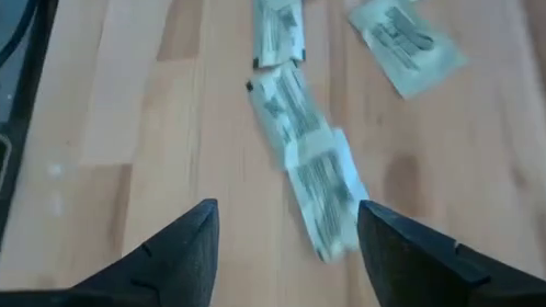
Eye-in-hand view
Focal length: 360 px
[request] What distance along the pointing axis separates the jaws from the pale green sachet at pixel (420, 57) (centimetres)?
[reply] 9.5
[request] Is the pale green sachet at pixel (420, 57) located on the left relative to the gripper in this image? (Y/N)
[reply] N.
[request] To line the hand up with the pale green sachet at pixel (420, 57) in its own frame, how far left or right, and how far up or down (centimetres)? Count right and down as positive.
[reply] 7.3, -3.6
